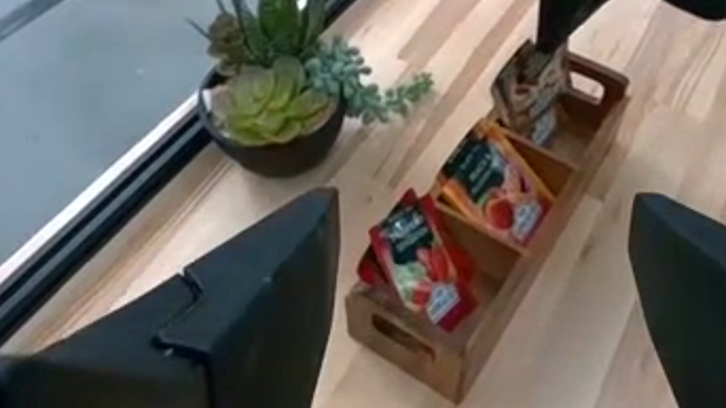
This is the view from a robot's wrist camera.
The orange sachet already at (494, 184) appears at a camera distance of 44.6 cm.
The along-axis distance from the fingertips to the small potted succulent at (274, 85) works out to 32.4 cm.
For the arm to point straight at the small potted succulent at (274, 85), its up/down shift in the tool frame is 8.2 cm down.
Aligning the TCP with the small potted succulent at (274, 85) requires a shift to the left.
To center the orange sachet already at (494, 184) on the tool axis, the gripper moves 2.6 cm right and 14.4 cm down.
